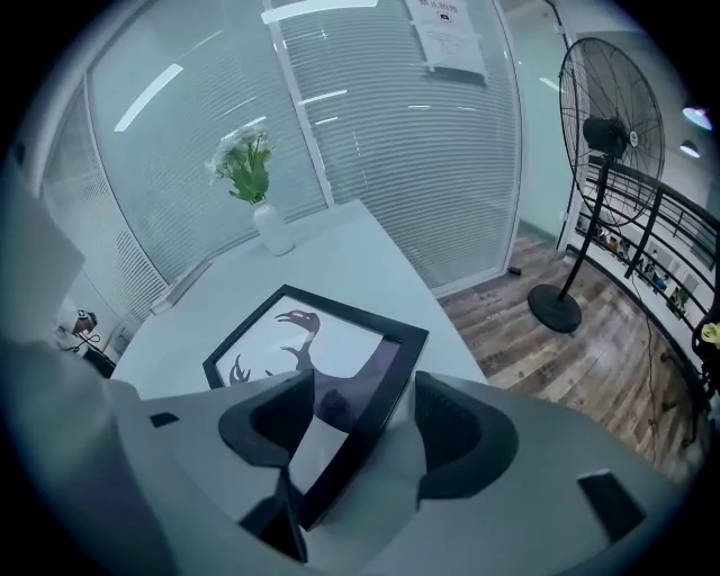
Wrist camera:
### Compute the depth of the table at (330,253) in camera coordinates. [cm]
32.1 centimetres

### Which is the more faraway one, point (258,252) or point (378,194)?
point (378,194)

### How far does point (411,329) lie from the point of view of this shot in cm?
15.5 centimetres

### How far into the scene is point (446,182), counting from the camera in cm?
67.2 centimetres

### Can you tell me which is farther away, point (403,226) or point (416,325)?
point (403,226)

